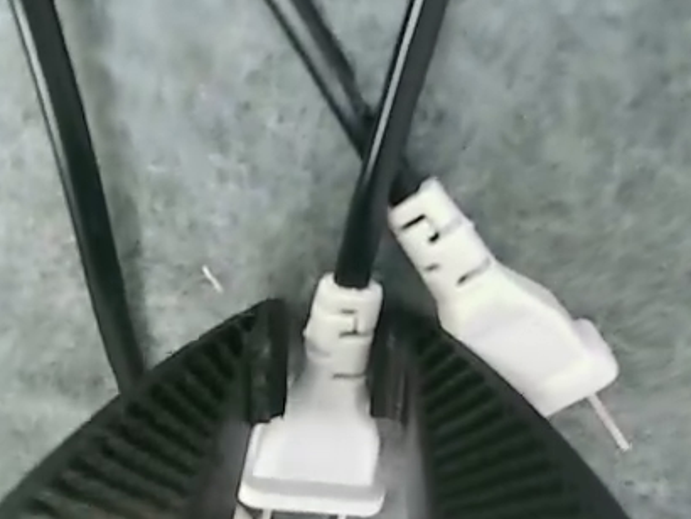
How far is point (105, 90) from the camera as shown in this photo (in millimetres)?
119

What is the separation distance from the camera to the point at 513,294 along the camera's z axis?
127mm

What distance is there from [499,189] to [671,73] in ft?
0.10

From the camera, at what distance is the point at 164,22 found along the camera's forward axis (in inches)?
4.52

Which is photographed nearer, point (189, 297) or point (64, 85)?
point (64, 85)

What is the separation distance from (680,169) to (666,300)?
2.4cm

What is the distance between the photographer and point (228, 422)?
10.5 cm

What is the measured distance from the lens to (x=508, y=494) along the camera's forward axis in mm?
91

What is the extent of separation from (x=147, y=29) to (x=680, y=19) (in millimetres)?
81

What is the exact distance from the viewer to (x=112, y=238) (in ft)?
0.42

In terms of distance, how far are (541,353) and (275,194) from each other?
0.170 feet

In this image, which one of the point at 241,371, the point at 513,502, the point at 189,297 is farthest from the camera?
the point at 189,297

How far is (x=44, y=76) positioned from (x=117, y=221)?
0.03m

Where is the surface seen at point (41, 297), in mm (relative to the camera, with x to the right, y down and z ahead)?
(-54, 7, 136)

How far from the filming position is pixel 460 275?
0.417ft

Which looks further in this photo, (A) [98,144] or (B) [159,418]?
(A) [98,144]

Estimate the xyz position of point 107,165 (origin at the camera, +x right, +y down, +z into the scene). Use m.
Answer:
(-0.039, -0.015, 0.125)

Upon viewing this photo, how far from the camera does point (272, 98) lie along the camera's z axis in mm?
120

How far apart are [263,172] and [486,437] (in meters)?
0.06

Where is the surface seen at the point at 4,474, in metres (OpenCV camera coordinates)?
(-0.066, 0.041, 0.150)

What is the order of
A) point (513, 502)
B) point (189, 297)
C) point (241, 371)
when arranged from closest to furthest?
point (513, 502) → point (241, 371) → point (189, 297)

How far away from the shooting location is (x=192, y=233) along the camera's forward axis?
131 millimetres

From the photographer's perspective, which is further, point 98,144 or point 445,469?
point 98,144
